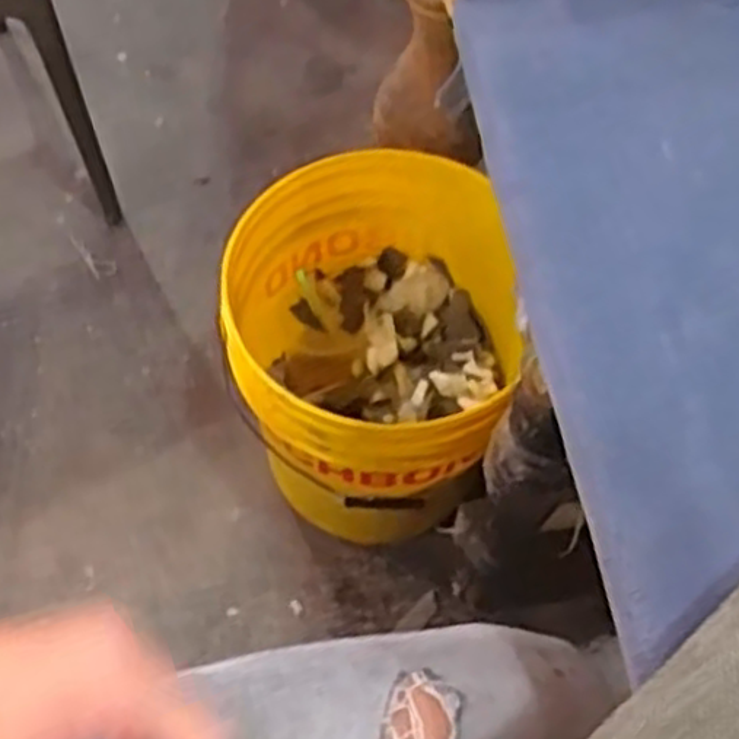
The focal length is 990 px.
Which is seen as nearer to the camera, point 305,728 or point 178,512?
point 305,728

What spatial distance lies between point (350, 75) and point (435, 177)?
0.55 m

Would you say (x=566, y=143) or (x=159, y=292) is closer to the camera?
(x=566, y=143)

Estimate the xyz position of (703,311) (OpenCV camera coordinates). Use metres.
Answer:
(0.159, -0.028, 0.470)

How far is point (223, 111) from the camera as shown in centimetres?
149.7

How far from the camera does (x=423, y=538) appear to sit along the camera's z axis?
3.797 ft

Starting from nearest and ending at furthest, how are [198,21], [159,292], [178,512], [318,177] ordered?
[318,177]
[178,512]
[159,292]
[198,21]

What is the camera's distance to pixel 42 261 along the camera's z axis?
134.1cm

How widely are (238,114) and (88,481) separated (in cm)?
61.8

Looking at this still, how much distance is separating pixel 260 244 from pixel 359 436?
0.872ft

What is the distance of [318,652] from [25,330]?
932 mm

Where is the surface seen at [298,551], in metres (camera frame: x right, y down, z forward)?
(-0.084, 0.215, 1.177)

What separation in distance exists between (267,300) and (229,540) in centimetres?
29.2

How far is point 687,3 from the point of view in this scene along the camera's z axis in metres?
0.58

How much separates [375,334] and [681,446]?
66.5 cm

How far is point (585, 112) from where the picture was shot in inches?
20.96

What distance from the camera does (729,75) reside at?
0.55 meters

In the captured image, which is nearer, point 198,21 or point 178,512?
point 178,512

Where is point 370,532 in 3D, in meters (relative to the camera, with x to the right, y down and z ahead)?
(0.002, 0.190, 1.162)

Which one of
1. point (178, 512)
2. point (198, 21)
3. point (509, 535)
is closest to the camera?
point (509, 535)

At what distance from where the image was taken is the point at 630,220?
0.50m

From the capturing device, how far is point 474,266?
3.723 feet

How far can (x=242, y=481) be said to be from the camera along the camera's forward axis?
1.17m
